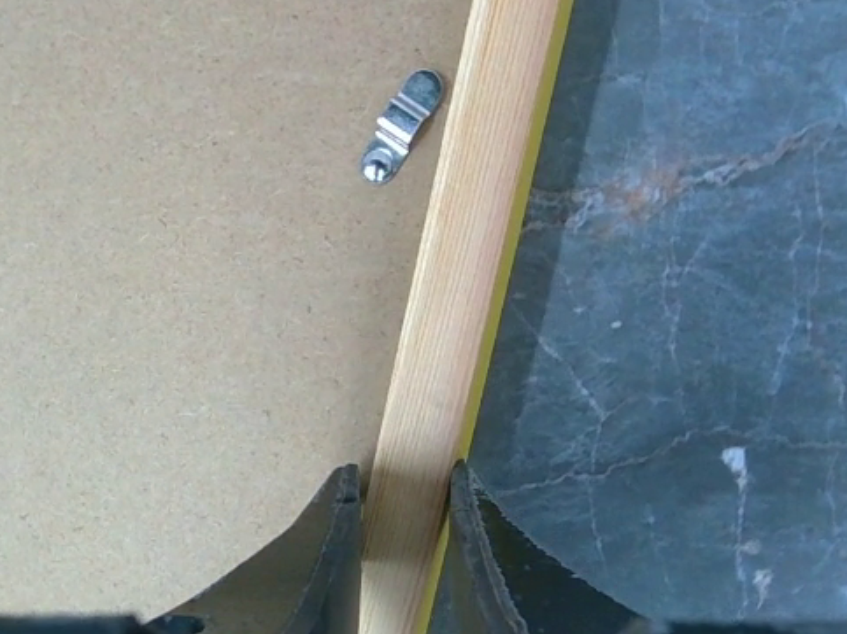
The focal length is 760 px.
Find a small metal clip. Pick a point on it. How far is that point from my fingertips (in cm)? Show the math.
Where the fingertips would meet: at (407, 482), depth: about 14.9 cm
Small metal clip: at (409, 111), depth: about 15.0 cm
Forward = object depth - fingertip depth = 15.0 - 14.9 = 0.1 cm
Right of the fingertips: about 0.0 cm
Down from the fingertips: about -7.3 cm
Total distance = sqrt(forward^2 + right^2 + down^2) = sqrt(0.1^2 + 0.0^2 + (-7.3)^2) = 7.3 cm
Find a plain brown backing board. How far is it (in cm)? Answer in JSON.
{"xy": [48, 253], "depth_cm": 17.0}
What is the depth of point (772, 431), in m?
0.146
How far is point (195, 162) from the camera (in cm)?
16.3
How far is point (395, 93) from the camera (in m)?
0.154
